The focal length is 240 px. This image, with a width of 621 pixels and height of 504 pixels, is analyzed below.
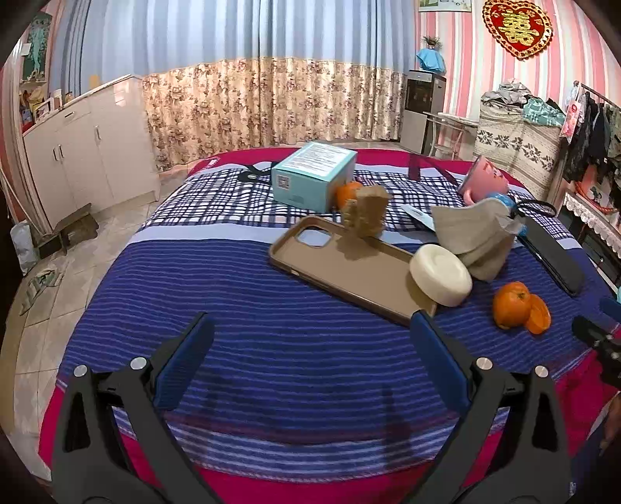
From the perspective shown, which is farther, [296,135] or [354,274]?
[296,135]

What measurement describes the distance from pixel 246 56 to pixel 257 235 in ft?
7.182

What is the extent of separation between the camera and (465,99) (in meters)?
1.850

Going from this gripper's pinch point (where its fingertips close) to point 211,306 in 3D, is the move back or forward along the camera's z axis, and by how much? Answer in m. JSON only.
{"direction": "forward", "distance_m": 0.035}

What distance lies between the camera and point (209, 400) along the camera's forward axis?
11.1 cm

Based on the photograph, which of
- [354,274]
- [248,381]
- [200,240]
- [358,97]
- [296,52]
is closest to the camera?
[248,381]

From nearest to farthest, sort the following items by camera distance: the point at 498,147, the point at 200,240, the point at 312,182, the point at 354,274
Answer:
the point at 354,274 < the point at 200,240 < the point at 312,182 < the point at 498,147

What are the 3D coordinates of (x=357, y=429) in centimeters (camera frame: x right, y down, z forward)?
(2.6, 10.1, 10.3)

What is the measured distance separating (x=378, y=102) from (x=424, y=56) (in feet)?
2.812

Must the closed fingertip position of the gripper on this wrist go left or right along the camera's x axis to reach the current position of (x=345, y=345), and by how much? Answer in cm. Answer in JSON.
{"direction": "right", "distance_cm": 2.4}

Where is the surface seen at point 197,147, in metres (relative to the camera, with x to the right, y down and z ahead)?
(-1.028, -0.915, 1.889)

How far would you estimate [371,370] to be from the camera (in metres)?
0.133

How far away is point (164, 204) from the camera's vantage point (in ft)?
0.924

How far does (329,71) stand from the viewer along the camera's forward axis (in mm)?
1963

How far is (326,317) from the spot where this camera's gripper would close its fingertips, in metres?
0.041

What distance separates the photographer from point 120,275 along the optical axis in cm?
18.3

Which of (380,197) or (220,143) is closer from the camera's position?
(380,197)

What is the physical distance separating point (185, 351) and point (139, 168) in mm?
1800

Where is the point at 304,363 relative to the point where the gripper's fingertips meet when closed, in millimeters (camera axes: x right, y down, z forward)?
(-3, 38, 7)

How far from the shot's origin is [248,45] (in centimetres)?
149.8

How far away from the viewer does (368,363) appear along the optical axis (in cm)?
13.7

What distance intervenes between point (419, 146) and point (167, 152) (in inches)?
103.57

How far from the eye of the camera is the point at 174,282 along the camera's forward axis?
0.594 feet

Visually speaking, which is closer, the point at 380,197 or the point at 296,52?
the point at 380,197

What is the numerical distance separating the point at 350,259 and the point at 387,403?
130 millimetres

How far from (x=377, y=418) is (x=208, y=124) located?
2288 millimetres

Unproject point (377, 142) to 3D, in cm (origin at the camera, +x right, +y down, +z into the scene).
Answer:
(82.2, -128.4, 265.9)
